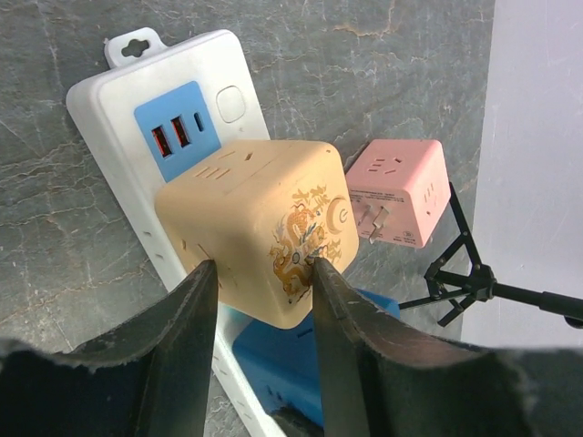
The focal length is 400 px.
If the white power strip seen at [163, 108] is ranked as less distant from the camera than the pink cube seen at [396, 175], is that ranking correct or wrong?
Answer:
correct
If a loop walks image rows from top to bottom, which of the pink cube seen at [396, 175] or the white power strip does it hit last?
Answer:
the pink cube
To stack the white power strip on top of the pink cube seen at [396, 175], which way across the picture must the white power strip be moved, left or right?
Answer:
right
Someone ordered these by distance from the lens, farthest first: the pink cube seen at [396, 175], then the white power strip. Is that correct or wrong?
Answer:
correct
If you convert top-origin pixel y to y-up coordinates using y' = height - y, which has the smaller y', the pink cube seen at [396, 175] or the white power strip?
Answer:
the pink cube
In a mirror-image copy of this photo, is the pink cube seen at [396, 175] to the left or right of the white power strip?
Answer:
left
